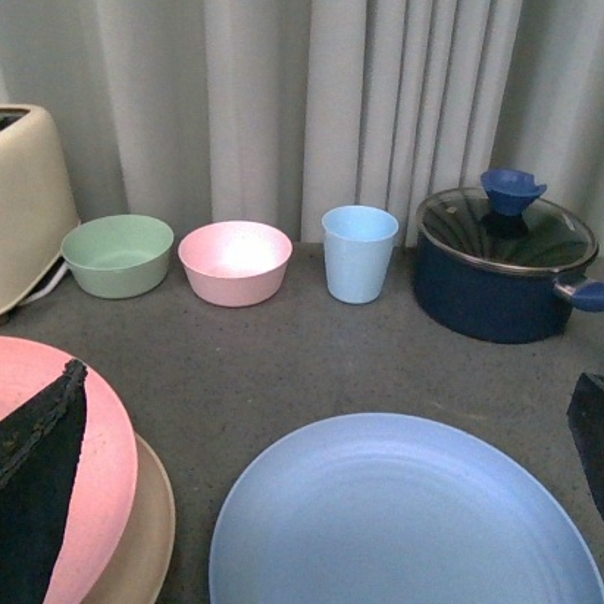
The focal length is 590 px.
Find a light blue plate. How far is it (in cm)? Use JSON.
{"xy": [368, 507], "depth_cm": 38.7}
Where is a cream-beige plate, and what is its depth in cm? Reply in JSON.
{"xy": [132, 578], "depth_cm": 33.3}
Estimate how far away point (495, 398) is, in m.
0.485
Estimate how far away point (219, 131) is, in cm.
64.9
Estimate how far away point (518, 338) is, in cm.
54.4
